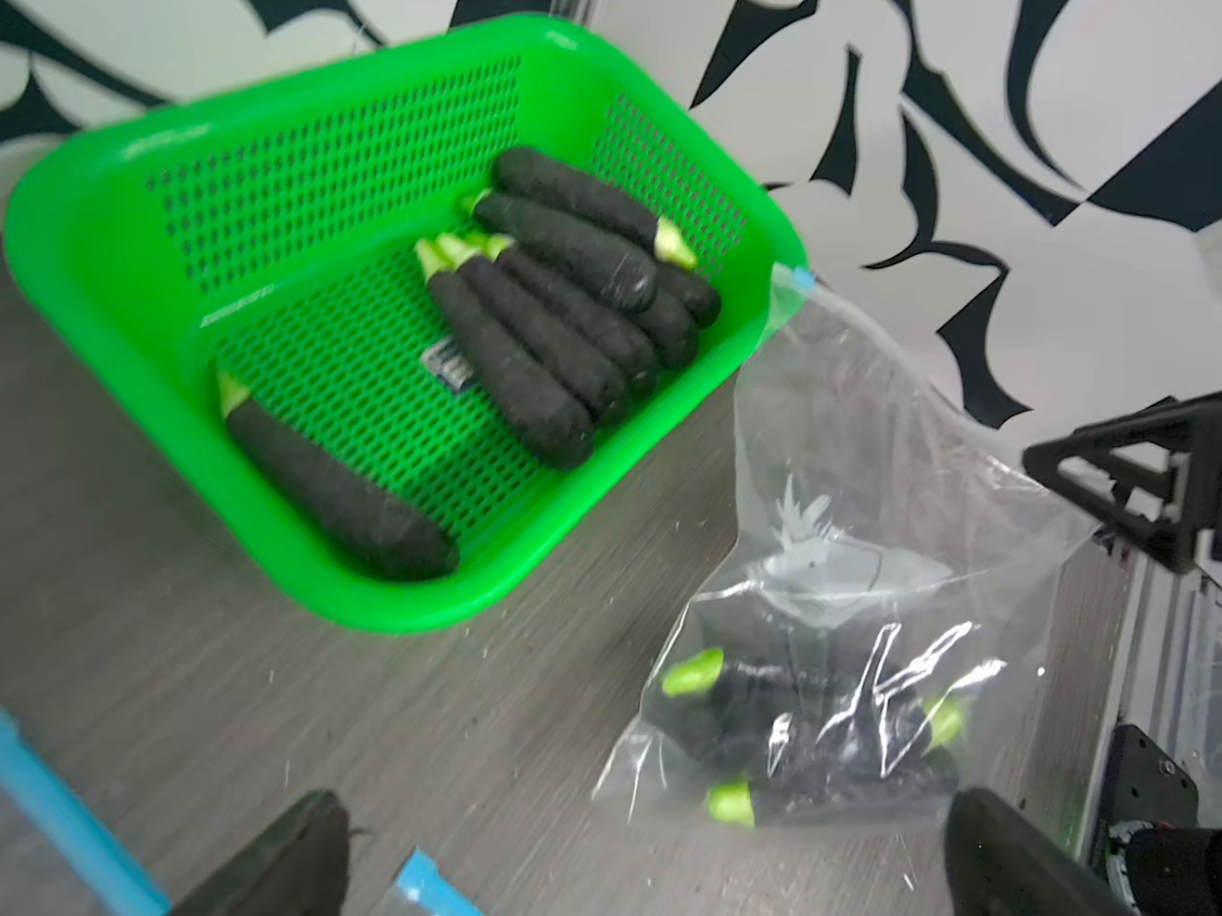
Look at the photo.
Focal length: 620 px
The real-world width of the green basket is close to 26.2 cm.
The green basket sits 32.8 cm from the camera.
